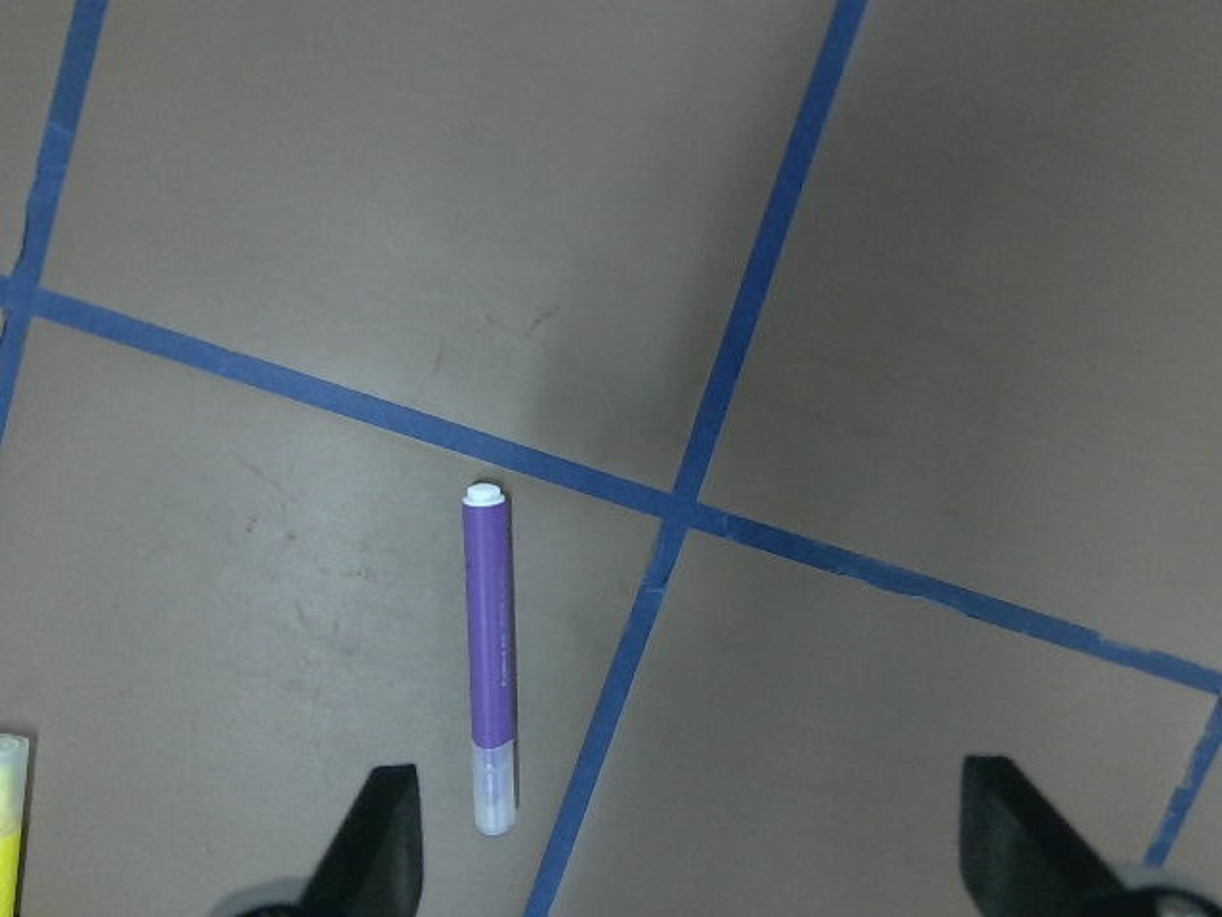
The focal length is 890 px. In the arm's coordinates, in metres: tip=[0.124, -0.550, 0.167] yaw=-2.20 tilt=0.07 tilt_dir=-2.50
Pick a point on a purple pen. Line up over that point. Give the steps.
Purple pen: at (485, 511)
Going straight down, the gripper lands at: (619, 553)
Gap right in the image ≈ -0.048 m
Gap up in the image ≈ 0.021 m
Image right, in the arm's axes = (cos(yaw), sin(yaw)) = (cos(-2.20), sin(-2.20)) = (-0.589, -0.808)
Image up, in the arm's axes = (-sin(yaw), cos(yaw)) = (0.808, -0.589)
Move = gap right × image right + gap up × image up = -0.048 × (-0.589, -0.808) + 0.021 × (0.808, -0.589) = (0.045, 0.026) m
Goal = tip + move = (0.124, -0.550) + (0.045, 0.026) = (0.169, -0.524) m
Distance to move = √(0.045² + 0.026²) = 0.052 m
Lined up before the move (within 0.02 m)? 0.052 ≥ 0.02, so no
